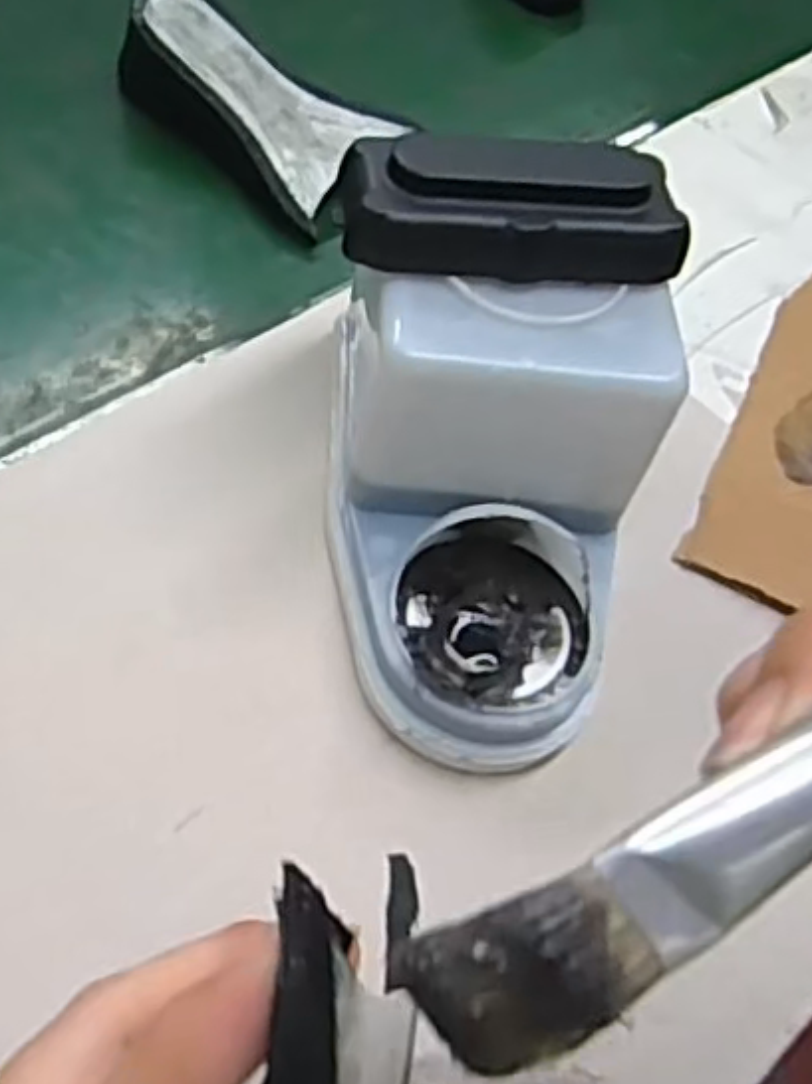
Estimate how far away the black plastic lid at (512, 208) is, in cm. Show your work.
Edge pixels: (337, 203), (689, 225)
Real size: about 11.2 cm
Apparent size = sqrt((689 - 337)^2 + (225 - 203)^2) = 353 px
Focal length: about 1140 px
Distance from the camera = focal length * real size / apparent size = 1140 * 11.2 / 353 = 36.2 cm
